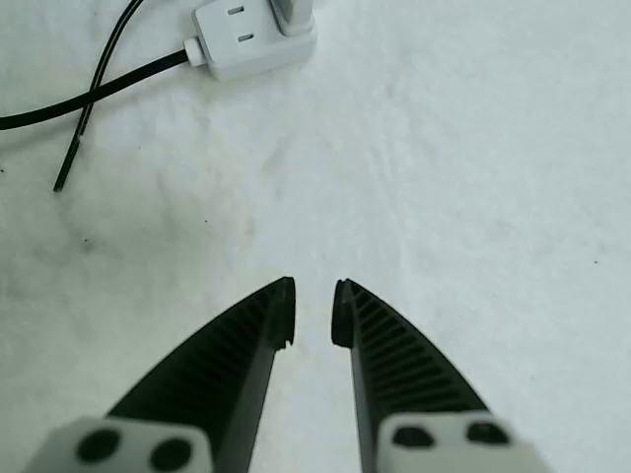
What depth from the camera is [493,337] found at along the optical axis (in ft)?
0.69

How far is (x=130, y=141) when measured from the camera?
207 mm

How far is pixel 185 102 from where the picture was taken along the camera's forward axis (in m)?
0.21

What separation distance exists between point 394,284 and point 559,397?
3.73 inches

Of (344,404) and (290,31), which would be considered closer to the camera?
(290,31)

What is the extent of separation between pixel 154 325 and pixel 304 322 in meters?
0.07

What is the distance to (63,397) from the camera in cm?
20.9

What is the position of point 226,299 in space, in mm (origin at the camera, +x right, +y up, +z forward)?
(-39, -32, 209)

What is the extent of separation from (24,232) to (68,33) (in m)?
0.09

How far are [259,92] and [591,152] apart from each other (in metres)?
0.16

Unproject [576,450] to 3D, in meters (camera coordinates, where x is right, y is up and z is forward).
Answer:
(0.127, -0.104, 0.213)

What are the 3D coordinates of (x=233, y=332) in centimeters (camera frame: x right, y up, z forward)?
(-1.9, -2.5, 10.9)

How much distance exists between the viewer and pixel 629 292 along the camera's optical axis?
0.21m

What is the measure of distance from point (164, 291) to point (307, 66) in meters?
0.12

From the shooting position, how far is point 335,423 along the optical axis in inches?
8.32

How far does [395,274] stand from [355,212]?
0.04 m

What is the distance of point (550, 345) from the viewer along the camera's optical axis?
0.696 ft

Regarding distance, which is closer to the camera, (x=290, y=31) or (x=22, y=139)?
(x=290, y=31)

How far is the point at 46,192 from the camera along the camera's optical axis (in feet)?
0.68

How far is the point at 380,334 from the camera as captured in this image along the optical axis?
0.11 m
